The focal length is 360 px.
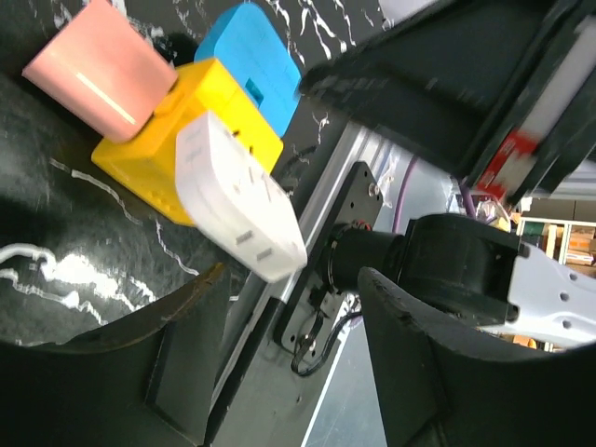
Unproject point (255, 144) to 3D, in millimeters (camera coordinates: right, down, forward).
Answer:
(-22, -41, 183)

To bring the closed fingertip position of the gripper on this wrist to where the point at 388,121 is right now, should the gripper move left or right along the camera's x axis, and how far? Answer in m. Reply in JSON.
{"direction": "right", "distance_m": 0.036}

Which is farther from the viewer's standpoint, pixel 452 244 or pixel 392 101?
pixel 452 244

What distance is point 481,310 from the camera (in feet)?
0.784

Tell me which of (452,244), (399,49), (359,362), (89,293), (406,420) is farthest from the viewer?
(359,362)

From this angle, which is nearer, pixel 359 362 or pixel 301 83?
pixel 301 83

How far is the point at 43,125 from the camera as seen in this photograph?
0.530ft

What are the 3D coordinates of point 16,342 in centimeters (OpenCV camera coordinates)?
(-12.8, 5.2, 16.2)

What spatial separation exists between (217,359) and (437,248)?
0.610 feet

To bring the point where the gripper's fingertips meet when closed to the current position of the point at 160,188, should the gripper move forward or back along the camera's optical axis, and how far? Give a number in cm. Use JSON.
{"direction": "forward", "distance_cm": 1.9}

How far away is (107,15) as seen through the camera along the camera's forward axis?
14.2 centimetres

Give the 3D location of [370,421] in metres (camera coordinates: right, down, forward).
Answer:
(0.093, 0.255, 0.473)

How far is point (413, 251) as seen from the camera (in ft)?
0.890

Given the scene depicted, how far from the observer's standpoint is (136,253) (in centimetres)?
20.2

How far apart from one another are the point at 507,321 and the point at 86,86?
271mm

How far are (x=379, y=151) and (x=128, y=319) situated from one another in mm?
372

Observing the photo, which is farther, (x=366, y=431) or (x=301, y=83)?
(x=366, y=431)

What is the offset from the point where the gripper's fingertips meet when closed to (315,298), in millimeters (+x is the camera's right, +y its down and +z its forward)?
(16, 44, 174)

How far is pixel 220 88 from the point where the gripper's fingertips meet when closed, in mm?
90

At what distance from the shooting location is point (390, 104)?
0.452 feet

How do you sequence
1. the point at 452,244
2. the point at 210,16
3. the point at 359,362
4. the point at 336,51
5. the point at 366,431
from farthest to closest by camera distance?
the point at 366,431 > the point at 359,362 > the point at 336,51 > the point at 452,244 > the point at 210,16

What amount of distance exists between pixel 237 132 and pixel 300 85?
39 millimetres

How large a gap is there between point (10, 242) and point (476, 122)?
0.634ft

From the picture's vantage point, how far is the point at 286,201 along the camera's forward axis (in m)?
0.169

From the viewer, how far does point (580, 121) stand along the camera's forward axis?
91 mm

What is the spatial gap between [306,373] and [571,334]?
0.205 metres

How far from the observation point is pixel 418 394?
0.079 meters
